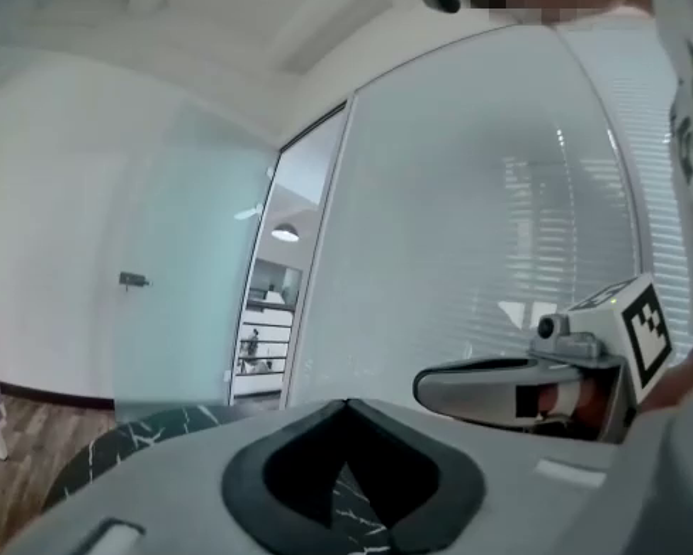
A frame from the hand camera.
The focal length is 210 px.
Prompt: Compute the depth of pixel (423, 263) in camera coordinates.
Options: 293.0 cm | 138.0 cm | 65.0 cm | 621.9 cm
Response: 65.0 cm

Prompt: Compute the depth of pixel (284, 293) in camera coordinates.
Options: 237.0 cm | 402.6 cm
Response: 237.0 cm

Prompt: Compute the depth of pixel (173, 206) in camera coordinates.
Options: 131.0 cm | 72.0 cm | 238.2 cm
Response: 131.0 cm

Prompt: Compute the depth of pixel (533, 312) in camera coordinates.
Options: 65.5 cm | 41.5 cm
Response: 41.5 cm

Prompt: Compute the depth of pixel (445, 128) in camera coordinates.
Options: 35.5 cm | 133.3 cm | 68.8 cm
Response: 68.8 cm

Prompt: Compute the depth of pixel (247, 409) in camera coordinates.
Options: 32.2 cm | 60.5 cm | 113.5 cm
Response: 60.5 cm

